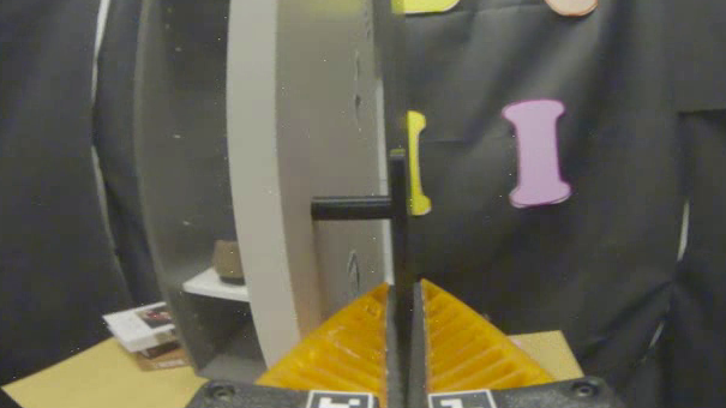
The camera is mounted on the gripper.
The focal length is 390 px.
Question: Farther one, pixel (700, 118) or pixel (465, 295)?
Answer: Pixel (465, 295) is further.

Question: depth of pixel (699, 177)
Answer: Roughly 0.747 meters.

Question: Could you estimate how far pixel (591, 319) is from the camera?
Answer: About 1.029 meters.

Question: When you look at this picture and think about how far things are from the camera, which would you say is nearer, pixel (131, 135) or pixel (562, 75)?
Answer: Pixel (562, 75), it seems.

